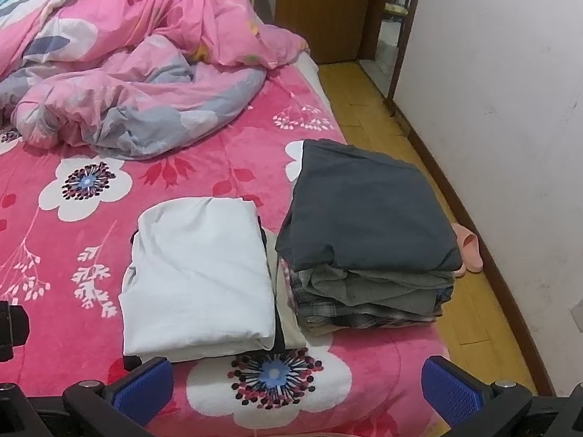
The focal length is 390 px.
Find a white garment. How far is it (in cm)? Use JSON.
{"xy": [196, 296], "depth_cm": 50.4}
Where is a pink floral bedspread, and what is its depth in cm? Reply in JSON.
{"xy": [34, 228], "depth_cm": 68.8}
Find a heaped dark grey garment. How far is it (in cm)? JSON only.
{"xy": [364, 209], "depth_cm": 52.9}
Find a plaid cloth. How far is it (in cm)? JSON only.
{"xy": [318, 310], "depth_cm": 55.6}
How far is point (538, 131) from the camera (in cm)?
103.6
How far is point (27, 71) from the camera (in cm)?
82.8
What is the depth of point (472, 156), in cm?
144.0
